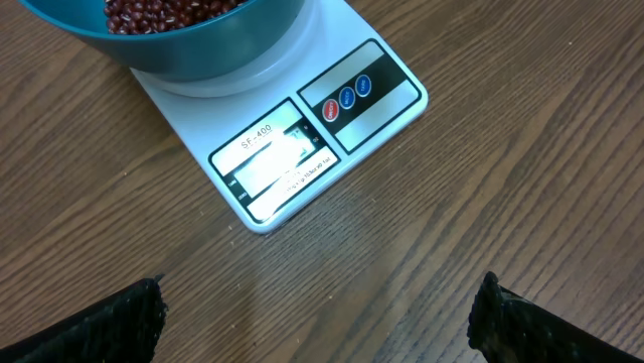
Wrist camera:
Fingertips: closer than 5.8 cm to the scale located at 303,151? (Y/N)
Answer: N.
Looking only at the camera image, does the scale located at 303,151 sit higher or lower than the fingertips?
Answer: Higher.
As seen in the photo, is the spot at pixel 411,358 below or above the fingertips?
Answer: Below.
